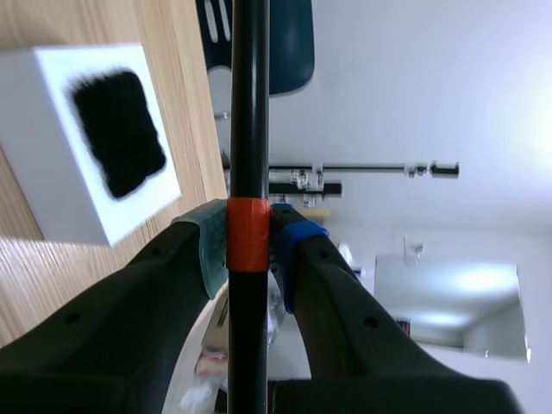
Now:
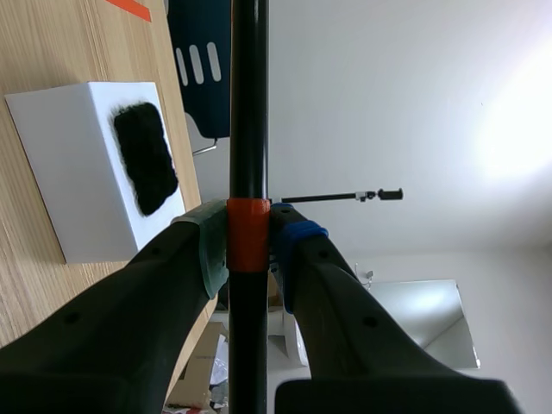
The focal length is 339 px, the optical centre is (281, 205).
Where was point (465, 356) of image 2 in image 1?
[515, 344]
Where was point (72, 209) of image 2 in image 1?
[42, 188]
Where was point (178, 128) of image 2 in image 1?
[197, 90]
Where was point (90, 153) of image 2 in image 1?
[48, 132]
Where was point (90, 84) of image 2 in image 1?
[40, 52]
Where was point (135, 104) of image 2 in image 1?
[108, 74]
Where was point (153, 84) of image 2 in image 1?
[138, 46]
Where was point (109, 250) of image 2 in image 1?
[81, 233]
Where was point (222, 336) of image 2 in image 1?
hidden
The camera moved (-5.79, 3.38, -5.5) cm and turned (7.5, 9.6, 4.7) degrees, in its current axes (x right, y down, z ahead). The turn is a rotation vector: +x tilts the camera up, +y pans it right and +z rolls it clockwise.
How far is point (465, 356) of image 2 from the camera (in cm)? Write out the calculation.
Match in image 1: (515, 344)
Lens distortion: small
Without the rotation = (515, 344) rotated by (-7.5, -9.6, -4.7) degrees = (461, 365)
Disparity in y = 365 − 356 = 9 px, too small to triangulate
Depth by eye ≈ 231.9 cm
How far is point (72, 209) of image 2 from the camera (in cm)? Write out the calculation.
Match in image 1: (42, 188)
Lens distortion: small
Without the rotation = (42, 188) rotated by (-7.5, -9.6, -4.7) degrees = (-56, 259)
Disparity in x = -56 − 72 = -128 px
Pixels from centre = -56 − 281 = -337 px
Depth = (focal length × move right − pixels from centre × move ahead) / disparity = (339 × (-5.79) − (-337) × (-5.5)) / (-128) = (-1962.81 − 1853.5) / (-128) = -3816.31 / (-128) = 29.8 cm
